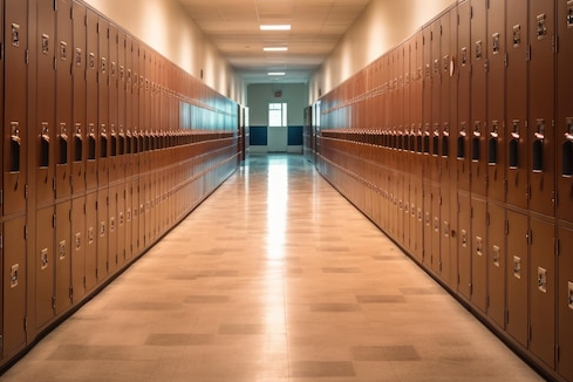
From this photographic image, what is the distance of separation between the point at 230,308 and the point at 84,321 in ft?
3.58

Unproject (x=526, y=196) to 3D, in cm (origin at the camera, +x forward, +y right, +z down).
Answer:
(423, 134, 3)

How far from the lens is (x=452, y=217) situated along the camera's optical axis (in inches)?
241

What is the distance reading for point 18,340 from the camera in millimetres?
4301

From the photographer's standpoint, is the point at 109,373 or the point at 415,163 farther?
the point at 415,163

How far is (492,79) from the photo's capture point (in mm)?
4871

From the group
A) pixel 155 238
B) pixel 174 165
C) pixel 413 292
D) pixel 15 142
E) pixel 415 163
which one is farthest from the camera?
pixel 174 165

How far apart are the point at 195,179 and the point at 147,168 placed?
4923 millimetres

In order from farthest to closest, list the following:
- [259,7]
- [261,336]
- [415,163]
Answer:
[259,7], [415,163], [261,336]

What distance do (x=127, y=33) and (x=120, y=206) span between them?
1.69 meters

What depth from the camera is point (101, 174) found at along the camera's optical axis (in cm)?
631

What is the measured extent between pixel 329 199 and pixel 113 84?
8687 mm

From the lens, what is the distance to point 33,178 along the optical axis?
178 inches

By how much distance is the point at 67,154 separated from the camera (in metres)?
5.25

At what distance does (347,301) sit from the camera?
6.05m

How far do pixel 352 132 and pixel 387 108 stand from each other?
4.33 m

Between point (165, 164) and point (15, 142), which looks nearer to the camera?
point (15, 142)

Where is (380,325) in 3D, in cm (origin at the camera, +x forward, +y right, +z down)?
(530, 66, 94)

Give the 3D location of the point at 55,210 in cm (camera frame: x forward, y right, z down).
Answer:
(502, -155, 13)

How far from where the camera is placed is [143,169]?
27.3 feet

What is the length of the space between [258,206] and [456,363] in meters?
9.31

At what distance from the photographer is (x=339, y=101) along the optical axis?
16221mm
